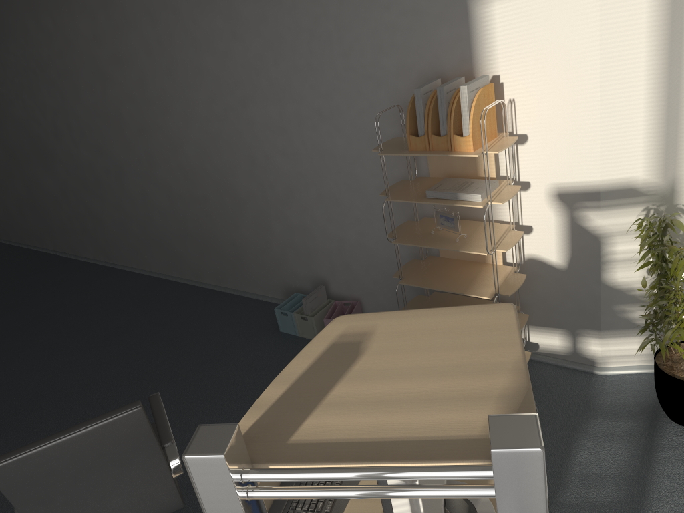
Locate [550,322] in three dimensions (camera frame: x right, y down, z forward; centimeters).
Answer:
(117, 37, 333)

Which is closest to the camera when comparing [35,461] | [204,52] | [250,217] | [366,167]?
[35,461]

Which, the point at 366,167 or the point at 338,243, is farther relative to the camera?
the point at 338,243

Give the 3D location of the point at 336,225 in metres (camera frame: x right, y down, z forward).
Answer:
(-0.04, -0.21, 3.99)

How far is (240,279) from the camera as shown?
4921 millimetres

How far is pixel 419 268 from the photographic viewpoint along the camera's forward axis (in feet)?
11.2

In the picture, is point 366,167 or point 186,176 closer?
point 366,167

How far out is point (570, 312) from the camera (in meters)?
3.23

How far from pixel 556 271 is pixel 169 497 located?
7.18 ft

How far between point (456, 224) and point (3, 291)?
16.6ft

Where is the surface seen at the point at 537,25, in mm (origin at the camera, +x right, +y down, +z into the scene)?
(885, -1046, 2684)

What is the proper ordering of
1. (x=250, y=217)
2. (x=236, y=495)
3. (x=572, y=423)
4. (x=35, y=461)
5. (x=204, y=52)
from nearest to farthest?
1. (x=236, y=495)
2. (x=35, y=461)
3. (x=572, y=423)
4. (x=204, y=52)
5. (x=250, y=217)

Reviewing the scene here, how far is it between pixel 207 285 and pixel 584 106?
353 cm

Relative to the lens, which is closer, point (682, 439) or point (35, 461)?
point (35, 461)

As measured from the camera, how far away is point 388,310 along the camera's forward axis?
4.05 m

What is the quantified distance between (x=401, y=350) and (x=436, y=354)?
76mm

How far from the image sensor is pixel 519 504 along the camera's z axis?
853 millimetres

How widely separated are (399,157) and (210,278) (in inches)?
95.1

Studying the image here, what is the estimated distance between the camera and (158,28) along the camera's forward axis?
13.7 ft

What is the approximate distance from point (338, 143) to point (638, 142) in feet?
5.53

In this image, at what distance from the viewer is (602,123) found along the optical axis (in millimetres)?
2709

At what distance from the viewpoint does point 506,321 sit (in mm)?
1255

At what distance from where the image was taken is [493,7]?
2.76 metres
